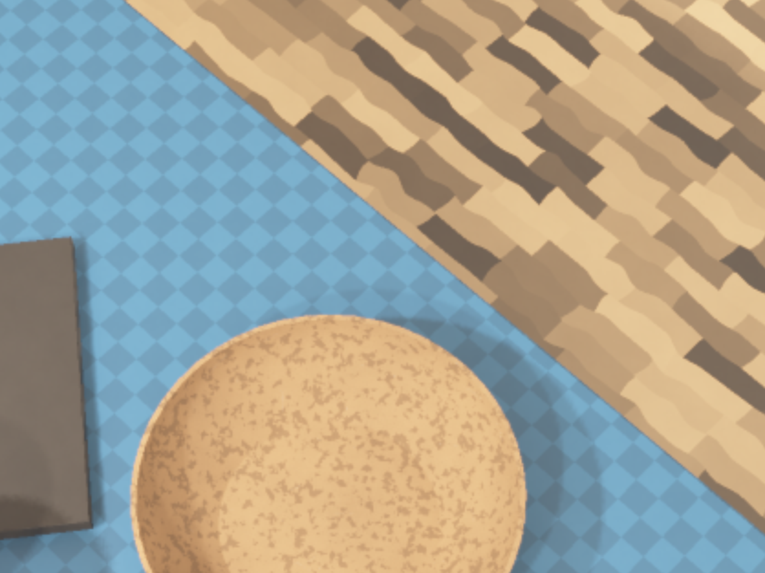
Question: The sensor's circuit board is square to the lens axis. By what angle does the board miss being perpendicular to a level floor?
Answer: around 62°

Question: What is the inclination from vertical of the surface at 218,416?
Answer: around 45°

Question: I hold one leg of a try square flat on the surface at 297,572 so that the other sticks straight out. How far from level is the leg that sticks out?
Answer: around 90°

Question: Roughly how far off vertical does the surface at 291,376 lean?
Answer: around 45°

